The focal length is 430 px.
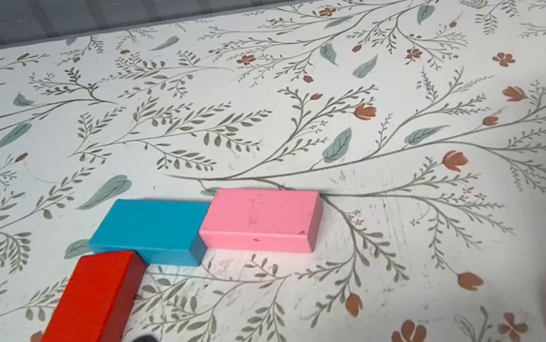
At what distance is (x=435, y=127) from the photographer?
10.94 inches

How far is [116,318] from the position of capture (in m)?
0.238

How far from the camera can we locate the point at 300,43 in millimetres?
385

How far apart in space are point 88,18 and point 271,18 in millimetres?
214

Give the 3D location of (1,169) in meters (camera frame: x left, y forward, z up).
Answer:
(0.181, 0.355, 0.004)

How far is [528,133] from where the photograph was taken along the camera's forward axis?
0.253m

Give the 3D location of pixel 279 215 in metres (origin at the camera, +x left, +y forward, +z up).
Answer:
(-0.005, 0.244, -0.022)

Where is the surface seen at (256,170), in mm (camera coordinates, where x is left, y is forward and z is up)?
(8, 294, 2)

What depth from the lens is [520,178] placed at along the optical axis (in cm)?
23.3

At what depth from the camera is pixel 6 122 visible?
1.297ft

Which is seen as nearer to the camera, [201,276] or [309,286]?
[309,286]

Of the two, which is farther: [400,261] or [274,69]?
[274,69]

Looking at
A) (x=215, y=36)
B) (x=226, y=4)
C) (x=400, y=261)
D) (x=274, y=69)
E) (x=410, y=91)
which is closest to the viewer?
(x=400, y=261)

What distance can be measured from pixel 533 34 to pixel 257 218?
27.0cm

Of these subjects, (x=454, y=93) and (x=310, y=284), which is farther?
(x=454, y=93)

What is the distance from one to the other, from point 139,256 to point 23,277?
0.072 m

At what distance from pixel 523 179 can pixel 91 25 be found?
1.554 feet

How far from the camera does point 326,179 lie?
0.273 meters

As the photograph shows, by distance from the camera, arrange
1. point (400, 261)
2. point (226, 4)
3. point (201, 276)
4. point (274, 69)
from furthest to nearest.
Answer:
1. point (226, 4)
2. point (274, 69)
3. point (201, 276)
4. point (400, 261)

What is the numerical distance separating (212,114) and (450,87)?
181 mm

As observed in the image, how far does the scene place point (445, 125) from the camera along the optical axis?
276 millimetres

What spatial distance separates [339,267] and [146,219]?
111mm

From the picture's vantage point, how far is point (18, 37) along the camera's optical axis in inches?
21.21
